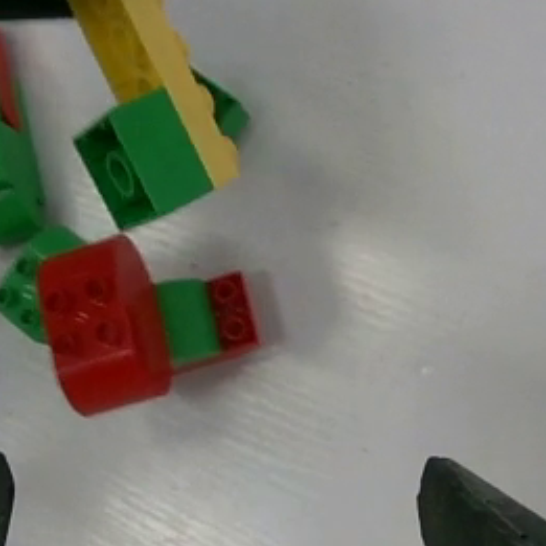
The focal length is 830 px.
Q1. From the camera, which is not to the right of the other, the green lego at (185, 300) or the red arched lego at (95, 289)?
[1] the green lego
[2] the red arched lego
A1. [2]

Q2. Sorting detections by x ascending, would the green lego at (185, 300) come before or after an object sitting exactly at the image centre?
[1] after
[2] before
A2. [2]

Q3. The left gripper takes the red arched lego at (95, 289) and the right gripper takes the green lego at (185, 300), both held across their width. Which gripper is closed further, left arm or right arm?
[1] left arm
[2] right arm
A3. [2]

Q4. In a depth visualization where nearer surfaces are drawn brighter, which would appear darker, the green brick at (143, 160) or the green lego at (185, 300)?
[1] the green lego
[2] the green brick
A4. [1]

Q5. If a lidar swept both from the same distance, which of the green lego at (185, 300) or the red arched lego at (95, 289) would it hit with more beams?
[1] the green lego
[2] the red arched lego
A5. [2]

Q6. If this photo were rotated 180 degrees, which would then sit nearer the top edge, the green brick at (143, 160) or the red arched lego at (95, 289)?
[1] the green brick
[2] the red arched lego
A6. [2]

